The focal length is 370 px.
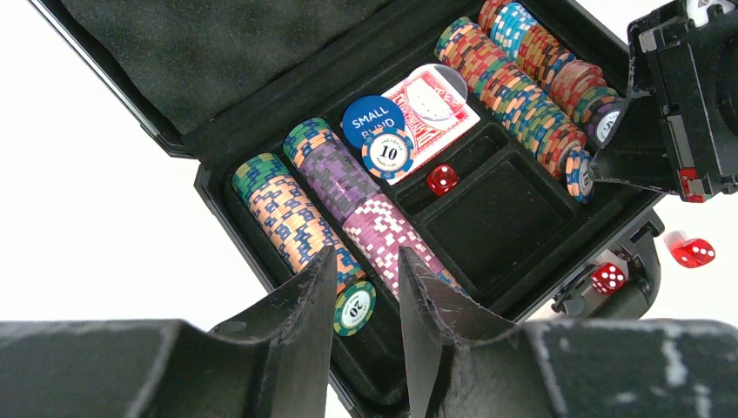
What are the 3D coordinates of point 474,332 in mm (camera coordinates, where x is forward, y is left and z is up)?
(71, -20, -23)

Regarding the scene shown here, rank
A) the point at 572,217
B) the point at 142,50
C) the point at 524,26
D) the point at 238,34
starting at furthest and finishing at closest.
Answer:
the point at 524,26, the point at 572,217, the point at 238,34, the point at 142,50

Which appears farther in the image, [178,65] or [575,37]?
[575,37]

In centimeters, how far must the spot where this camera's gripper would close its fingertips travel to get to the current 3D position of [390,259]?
9.7

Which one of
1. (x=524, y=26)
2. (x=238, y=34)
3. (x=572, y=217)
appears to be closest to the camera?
(x=238, y=34)

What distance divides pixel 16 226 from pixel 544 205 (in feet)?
1.381

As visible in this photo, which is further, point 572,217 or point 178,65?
point 572,217

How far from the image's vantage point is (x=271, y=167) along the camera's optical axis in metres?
0.262

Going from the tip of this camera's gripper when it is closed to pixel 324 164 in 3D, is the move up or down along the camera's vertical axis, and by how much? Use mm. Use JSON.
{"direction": "up", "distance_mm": 50}

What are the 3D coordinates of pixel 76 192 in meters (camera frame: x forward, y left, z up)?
(0.307, 0.244, 0.015)

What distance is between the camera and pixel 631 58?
0.664ft

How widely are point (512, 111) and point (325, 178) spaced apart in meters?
0.149

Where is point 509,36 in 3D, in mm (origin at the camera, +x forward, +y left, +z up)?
(299, -111, 140)

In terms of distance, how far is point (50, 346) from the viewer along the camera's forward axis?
3.3cm

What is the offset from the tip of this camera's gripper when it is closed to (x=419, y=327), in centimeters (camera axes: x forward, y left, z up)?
(-6.8, -1.2, -0.8)

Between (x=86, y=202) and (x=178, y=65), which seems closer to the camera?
(x=178, y=65)

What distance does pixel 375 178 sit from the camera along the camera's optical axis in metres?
0.281

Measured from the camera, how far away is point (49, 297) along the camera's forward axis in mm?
284

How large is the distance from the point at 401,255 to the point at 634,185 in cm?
19.7

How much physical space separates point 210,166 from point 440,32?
206mm

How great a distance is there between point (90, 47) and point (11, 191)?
7.32 inches

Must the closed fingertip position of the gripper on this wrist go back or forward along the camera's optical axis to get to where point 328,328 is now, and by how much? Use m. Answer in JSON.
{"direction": "back", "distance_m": 0.036}

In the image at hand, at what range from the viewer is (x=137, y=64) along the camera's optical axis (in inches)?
8.88

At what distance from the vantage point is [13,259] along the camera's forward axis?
0.959 feet

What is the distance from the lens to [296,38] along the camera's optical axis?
0.267 m

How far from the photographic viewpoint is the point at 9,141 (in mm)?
319

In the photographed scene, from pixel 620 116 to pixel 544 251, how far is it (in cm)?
9.9
